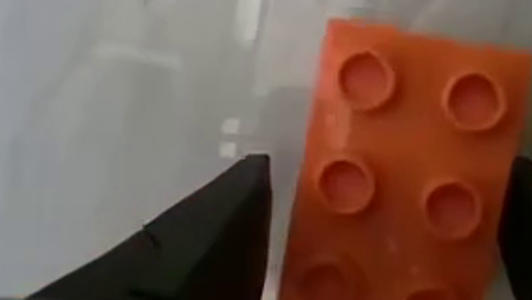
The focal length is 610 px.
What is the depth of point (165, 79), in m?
0.120
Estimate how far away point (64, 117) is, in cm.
12.4
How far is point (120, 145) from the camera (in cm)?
12.2
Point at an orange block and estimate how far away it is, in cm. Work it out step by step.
Location: (420, 96)
Opposite edges: (293, 209), (495, 245)
Apparent size = √((495 - 293)² + (245 - 209)²) = 205 px
Real size ≈ 2.9 cm
Distance = focal length · real size / apparent size = 610 · 2.9 / 205 = 8.6 cm
